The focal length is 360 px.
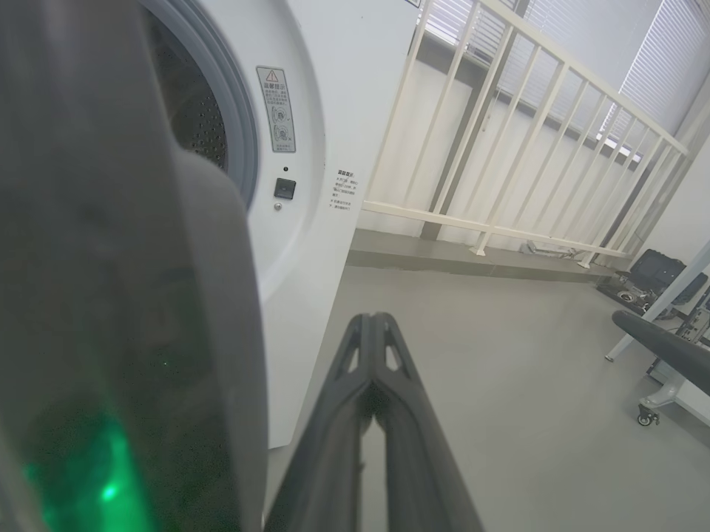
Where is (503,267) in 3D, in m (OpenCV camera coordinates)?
(0.628, 0.007, 1.515)

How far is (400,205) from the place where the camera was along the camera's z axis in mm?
1420

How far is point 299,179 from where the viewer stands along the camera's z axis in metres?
0.401

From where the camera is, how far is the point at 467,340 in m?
1.081

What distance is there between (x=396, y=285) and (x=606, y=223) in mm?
1225

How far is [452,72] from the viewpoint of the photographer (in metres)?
1.157

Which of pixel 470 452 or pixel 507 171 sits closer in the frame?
pixel 470 452

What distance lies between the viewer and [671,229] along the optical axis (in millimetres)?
1755

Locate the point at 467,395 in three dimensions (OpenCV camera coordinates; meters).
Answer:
(0.271, 0.314, 0.870)

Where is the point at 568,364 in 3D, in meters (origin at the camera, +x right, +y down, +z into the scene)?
(0.674, 0.315, 1.115)

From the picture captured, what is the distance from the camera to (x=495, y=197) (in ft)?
4.729

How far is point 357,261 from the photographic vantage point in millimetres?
1354

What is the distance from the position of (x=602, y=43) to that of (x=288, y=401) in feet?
5.629

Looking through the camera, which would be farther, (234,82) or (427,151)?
(427,151)

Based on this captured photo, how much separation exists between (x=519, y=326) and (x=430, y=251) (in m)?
0.446

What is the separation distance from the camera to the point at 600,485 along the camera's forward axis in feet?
2.375

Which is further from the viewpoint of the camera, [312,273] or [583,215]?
[583,215]

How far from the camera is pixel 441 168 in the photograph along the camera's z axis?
1386 millimetres

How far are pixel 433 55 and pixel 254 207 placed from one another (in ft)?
3.443

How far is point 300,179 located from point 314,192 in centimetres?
2.1

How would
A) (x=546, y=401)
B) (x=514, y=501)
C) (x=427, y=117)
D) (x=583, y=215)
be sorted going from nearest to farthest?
(x=514, y=501) → (x=546, y=401) → (x=427, y=117) → (x=583, y=215)

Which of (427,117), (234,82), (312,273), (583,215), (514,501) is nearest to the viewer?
(234,82)

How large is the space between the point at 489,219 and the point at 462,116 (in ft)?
1.389
